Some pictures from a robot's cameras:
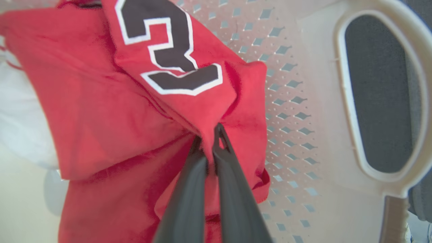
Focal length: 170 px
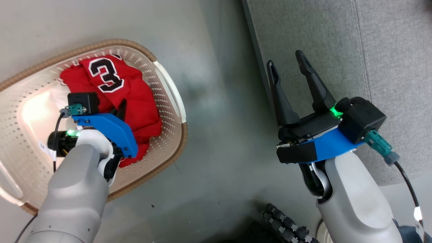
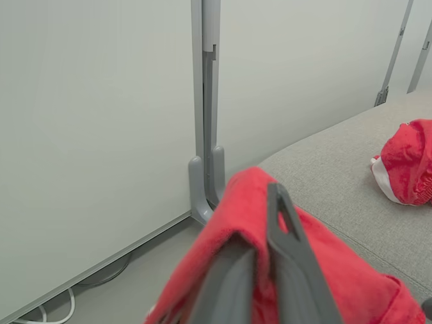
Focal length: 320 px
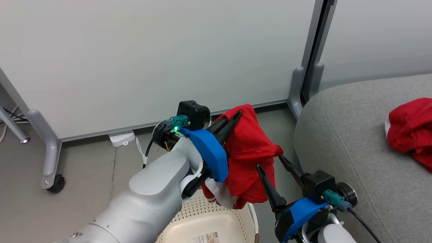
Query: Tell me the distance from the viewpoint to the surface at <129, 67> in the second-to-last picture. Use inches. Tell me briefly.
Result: 24 inches from the camera.
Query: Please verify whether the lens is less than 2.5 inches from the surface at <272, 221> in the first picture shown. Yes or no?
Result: No
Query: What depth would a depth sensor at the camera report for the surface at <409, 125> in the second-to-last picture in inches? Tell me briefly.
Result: Around 17 inches.
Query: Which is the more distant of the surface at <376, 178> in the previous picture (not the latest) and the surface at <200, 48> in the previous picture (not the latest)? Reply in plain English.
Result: The surface at <200, 48> in the previous picture (not the latest), by depth.
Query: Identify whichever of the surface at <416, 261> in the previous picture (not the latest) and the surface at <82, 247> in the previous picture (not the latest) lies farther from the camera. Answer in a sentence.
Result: The surface at <82, 247> in the previous picture (not the latest) is the farther one.
